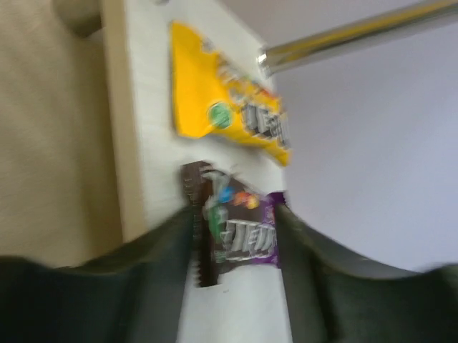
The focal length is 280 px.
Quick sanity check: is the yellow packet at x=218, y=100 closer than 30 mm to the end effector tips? No
